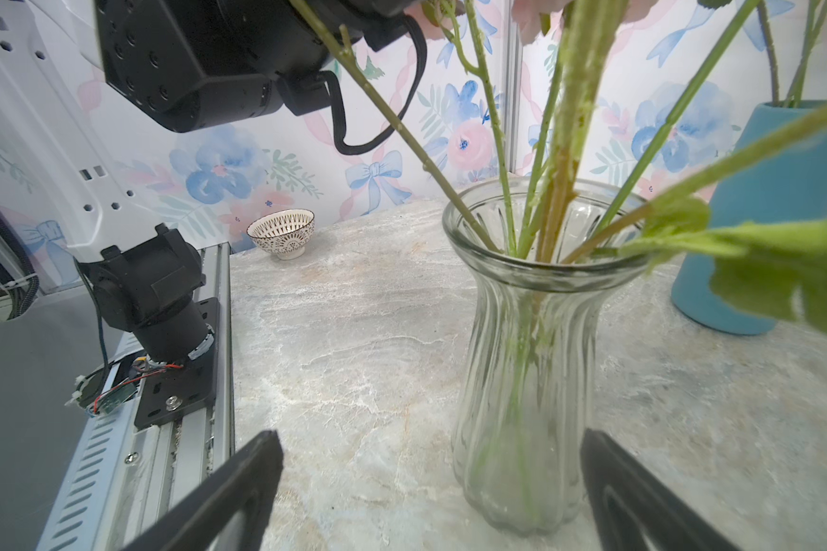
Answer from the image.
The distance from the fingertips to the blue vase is 39.0 cm.
